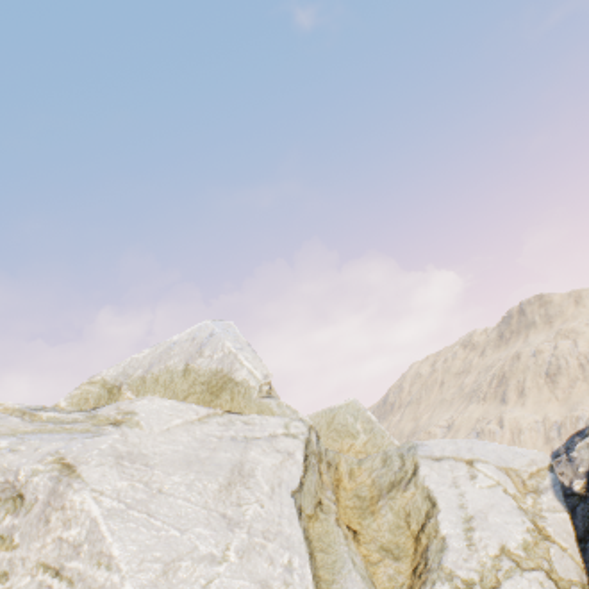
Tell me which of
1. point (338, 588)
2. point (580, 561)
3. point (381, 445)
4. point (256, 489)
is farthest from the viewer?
point (381, 445)

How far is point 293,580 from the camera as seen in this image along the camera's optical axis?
292 inches

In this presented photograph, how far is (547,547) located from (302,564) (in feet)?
15.1

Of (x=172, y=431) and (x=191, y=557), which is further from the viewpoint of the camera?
(x=172, y=431)

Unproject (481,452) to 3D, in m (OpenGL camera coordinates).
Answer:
(3.85, -3.26, -11.47)

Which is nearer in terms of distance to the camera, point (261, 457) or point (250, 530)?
point (250, 530)

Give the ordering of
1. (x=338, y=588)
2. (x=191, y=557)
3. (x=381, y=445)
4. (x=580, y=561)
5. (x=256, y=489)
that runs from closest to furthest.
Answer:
(x=191, y=557), (x=338, y=588), (x=256, y=489), (x=580, y=561), (x=381, y=445)

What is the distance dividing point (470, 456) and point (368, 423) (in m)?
6.08

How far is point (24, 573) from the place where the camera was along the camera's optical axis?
7.39 metres

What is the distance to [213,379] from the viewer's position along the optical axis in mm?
12019

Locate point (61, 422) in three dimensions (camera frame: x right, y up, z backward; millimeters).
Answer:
(-3952, -2210, -10195)

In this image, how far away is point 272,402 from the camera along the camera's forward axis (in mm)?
11355

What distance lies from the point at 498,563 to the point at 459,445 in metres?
2.90

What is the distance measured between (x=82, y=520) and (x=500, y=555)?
6334 millimetres

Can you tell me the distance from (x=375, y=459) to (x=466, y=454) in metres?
1.85

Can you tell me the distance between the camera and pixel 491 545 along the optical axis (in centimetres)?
920

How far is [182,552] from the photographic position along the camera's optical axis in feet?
24.1

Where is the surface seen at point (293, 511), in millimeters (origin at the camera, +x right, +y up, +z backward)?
(23, -3276, -8657)

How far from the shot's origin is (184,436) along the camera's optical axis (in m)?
9.57

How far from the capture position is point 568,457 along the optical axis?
11636 millimetres

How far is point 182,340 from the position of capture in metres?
12.9

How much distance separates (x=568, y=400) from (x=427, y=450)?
75.9m

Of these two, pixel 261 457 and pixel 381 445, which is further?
pixel 381 445
